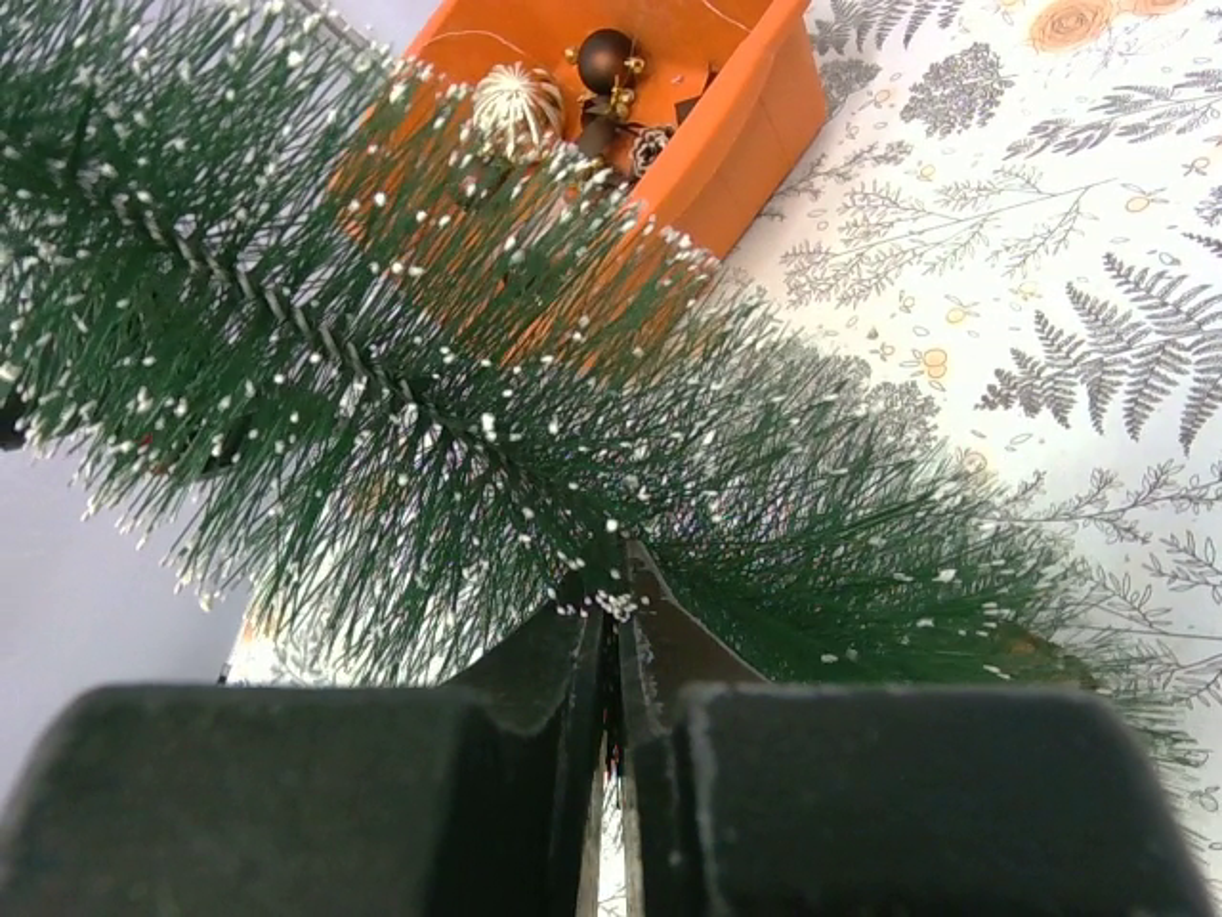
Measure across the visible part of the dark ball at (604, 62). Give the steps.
True size ≈ 3.8 cm
Edge pixels: (577, 62), (625, 62)
Apparent size = 625 - 577 = 48 px
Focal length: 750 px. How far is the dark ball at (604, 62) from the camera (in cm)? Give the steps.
Distance = focal length * true size / apparent size = 750 * 3.8 / 48 = 59.4 cm
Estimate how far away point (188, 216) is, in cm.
12.2
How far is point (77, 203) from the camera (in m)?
0.12
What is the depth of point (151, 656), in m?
0.68
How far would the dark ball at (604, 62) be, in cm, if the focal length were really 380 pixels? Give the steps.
Distance = focal length * true size / apparent size = 380 * 3.8 / 48 = 30.1 cm
